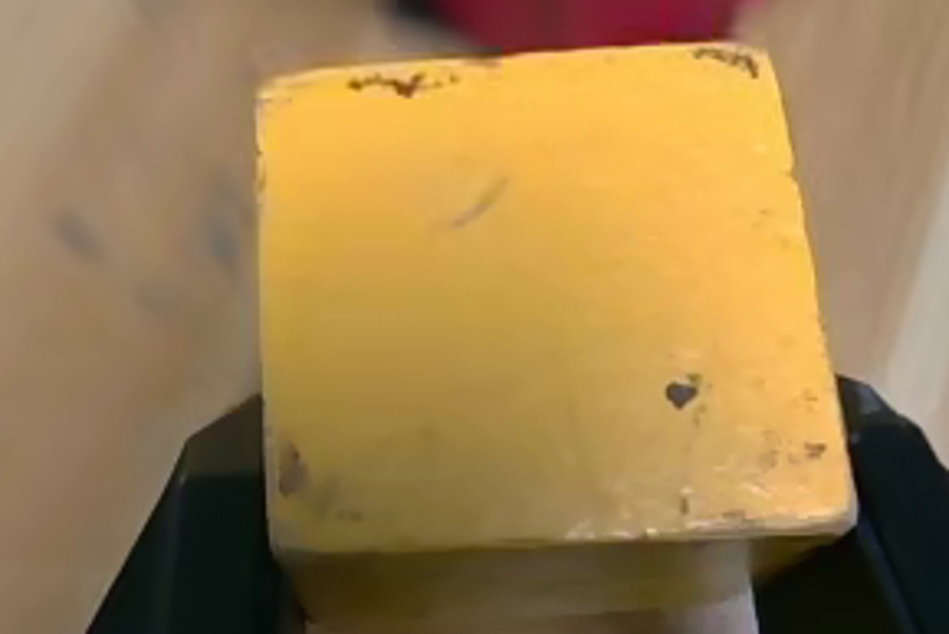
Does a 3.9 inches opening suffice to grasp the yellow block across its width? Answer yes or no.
Yes
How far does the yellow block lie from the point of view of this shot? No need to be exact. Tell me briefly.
About 4 inches.
